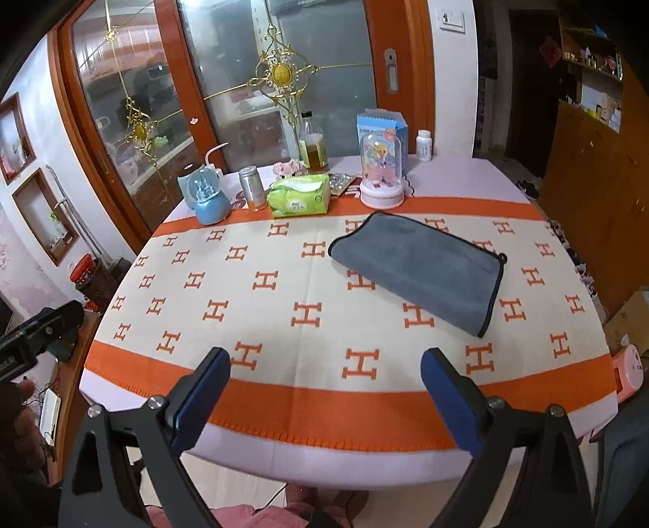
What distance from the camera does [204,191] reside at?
0.565 metres

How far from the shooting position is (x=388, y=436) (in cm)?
25.2

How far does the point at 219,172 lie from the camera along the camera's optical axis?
0.630 m

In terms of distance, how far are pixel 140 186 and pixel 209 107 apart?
2.097 ft

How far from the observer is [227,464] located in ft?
0.807

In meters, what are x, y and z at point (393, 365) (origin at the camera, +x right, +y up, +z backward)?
(0.093, -0.116, -0.314)

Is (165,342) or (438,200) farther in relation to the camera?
(438,200)

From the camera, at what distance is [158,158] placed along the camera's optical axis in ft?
2.786

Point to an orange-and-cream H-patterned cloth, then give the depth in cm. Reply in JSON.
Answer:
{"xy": [308, 316], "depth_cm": 38.6}

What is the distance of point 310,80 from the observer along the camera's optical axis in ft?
2.022

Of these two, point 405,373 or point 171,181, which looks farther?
point 171,181

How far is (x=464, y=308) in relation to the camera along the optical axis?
12.78 inches

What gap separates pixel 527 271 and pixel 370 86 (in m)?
0.709

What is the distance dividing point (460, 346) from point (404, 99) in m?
0.751

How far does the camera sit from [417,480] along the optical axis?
20.6cm

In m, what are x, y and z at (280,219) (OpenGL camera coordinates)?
(-0.107, 0.142, -0.574)

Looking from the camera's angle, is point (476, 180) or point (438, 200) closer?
point (438, 200)

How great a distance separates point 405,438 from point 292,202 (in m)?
0.496
